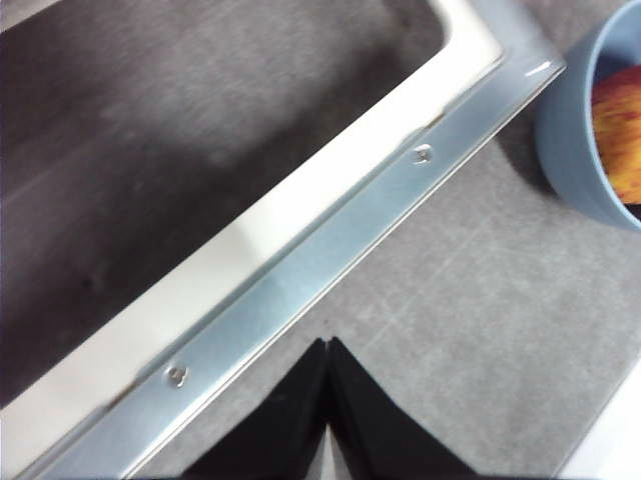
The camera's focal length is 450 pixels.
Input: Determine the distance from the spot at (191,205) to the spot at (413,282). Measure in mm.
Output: Approximately 117mm.
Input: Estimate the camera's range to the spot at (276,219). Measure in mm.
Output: Roughly 171mm from the viewpoint.
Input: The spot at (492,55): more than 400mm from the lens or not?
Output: No.
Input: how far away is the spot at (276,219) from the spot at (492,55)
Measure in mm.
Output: Close to 121mm.
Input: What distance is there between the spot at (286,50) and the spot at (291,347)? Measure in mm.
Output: Around 140mm, point to point.
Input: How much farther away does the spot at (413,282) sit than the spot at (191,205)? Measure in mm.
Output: 40mm, approximately.
